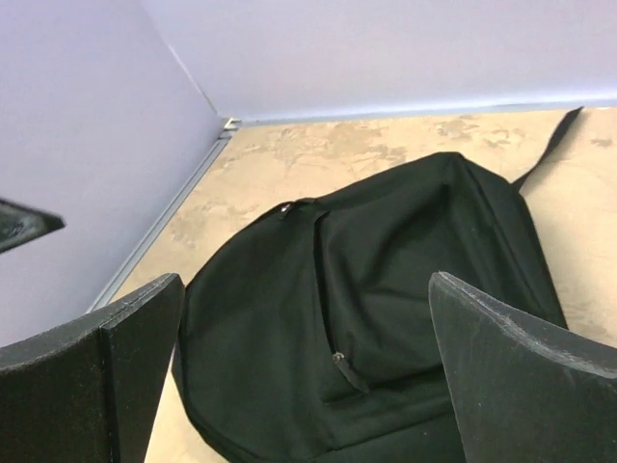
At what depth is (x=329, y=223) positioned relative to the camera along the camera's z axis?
1.615 ft

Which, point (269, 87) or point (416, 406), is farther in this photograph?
point (269, 87)

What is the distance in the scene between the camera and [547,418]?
0.249 feet

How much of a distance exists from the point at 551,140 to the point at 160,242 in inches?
26.49

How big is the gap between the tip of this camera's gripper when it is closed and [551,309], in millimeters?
287

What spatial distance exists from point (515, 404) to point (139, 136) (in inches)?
36.05

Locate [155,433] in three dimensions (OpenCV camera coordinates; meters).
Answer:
(-0.196, 0.259, 0.529)

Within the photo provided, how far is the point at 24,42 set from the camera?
27.29 inches

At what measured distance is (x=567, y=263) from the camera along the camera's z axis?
44.3cm

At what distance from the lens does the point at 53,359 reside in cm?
7.5

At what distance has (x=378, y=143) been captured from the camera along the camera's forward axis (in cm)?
71.4

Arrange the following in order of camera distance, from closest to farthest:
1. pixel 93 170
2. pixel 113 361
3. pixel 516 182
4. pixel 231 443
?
pixel 113 361
pixel 231 443
pixel 516 182
pixel 93 170

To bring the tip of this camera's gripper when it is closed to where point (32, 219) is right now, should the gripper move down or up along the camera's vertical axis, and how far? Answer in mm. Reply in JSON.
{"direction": "up", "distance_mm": 28}

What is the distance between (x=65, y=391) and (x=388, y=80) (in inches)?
29.44

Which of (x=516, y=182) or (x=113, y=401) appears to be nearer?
(x=113, y=401)

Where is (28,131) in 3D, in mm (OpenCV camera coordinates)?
(-477, -170, 710)

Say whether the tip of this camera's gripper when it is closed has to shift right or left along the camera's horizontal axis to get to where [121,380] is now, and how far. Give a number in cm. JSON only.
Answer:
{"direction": "left", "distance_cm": 4.4}

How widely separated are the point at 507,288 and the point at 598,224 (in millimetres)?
176

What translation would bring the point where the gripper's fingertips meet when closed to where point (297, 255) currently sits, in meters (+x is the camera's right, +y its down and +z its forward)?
(-0.013, 0.012, 0.378)

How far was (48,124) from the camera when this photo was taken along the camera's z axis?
73.5 cm

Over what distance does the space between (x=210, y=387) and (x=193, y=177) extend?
557 millimetres

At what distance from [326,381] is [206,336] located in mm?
180

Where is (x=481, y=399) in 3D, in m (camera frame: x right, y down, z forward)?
(0.044, 0.043, 0.104)

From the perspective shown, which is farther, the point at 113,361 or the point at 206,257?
the point at 206,257

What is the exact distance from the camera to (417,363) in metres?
0.347

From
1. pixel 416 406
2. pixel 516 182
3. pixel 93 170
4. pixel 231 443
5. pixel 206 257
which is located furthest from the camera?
pixel 93 170

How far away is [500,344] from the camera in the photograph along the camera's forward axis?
94 millimetres
